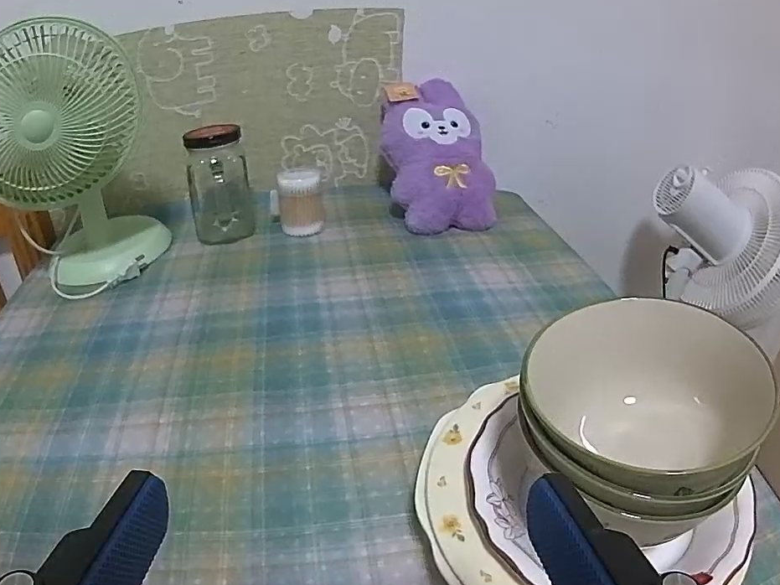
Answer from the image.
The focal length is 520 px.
(1) If the purple plush rabbit seen at (431,137) and the white fan seen at (742,224) traded places, would the white fan seen at (742,224) then be on the right or left of the purple plush rabbit seen at (431,137) in the photo?
Solution: left
(2) If the robot must push one through a tight opening, which is the safer choice, the purple plush rabbit seen at (431,137) or the small white container seen at (296,197)?
Solution: the small white container
